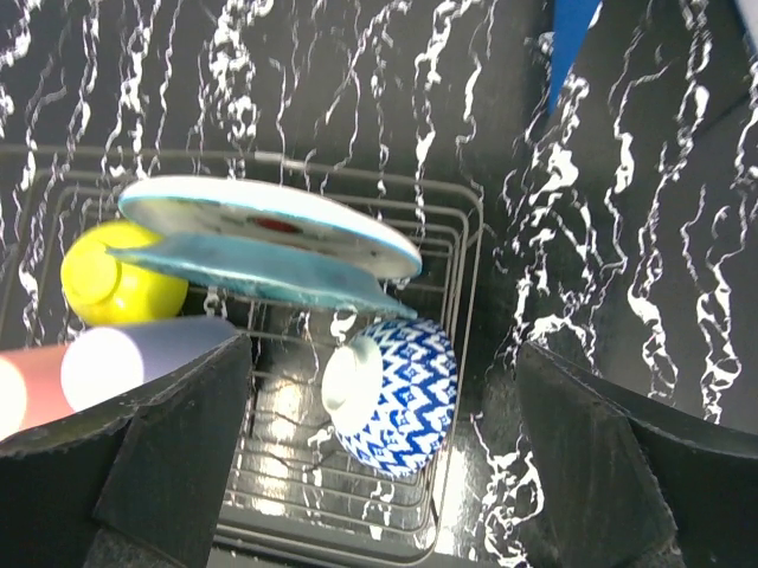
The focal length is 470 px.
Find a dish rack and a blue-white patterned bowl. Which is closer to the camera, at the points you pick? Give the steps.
Dish rack: at (301, 499), depth ~ 42.1 cm
Blue-white patterned bowl: at (391, 383), depth ~ 29.5 cm
Compare the depths: 29.5 < 42.1
Answer: blue-white patterned bowl
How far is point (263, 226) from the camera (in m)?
0.333
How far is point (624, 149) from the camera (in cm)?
40.4
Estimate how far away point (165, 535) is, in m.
0.092
